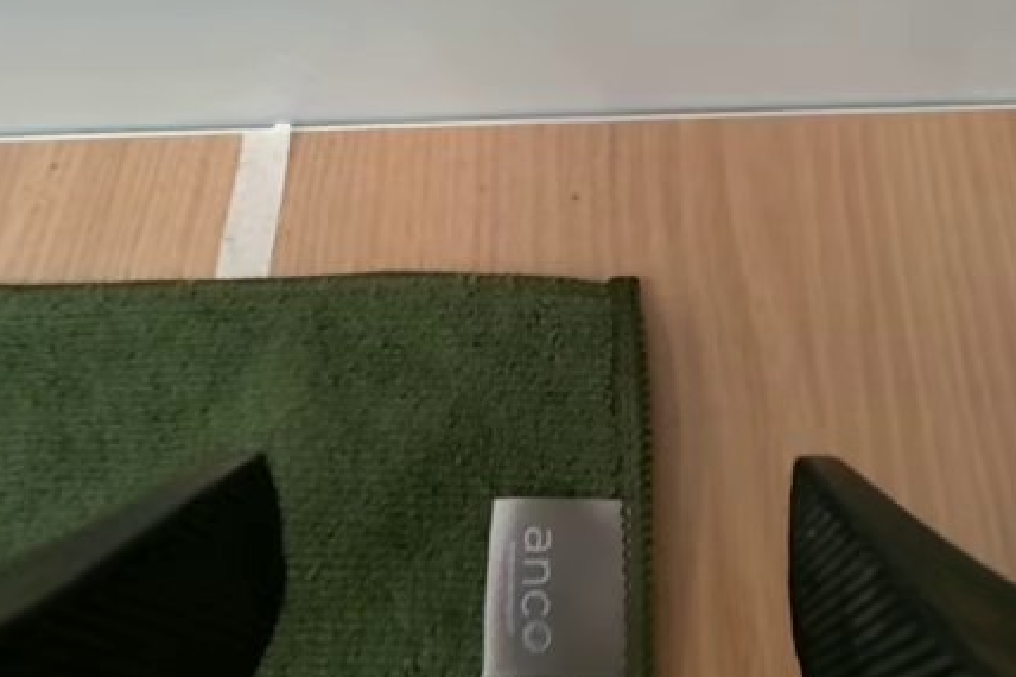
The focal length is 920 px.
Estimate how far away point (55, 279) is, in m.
0.204
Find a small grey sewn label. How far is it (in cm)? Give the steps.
Location: (559, 585)
Edge pixels: (485, 589), (625, 589)
Size in pixels = 625 - 485 = 140 px
True size: about 2.6 cm
Distance = focal length * true size / size in pixels = 920 * 2.6 / 140 = 17.1 cm
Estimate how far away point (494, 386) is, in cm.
18.7
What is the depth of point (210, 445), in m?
0.186
